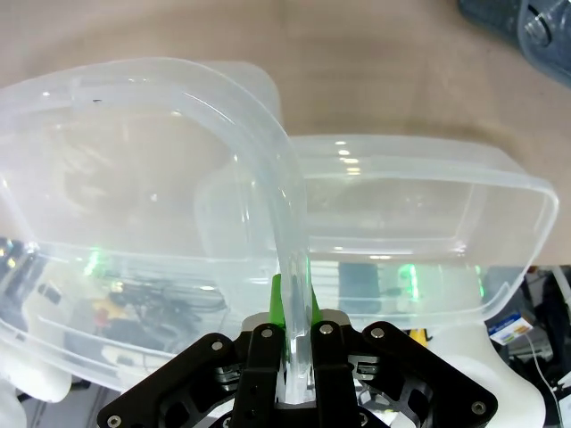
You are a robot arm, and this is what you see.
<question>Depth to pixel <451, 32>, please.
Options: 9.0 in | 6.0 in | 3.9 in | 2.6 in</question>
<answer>9.0 in</answer>
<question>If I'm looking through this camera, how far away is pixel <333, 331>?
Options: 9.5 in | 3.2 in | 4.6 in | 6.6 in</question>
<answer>4.6 in</answer>
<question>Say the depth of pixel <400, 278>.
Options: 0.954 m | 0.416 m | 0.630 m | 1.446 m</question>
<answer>0.416 m</answer>
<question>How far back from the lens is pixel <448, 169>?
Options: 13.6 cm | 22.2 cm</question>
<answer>22.2 cm</answer>
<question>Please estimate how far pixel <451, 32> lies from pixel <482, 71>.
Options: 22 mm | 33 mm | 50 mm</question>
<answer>50 mm</answer>
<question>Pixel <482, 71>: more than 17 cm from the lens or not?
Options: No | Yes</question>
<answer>Yes</answer>
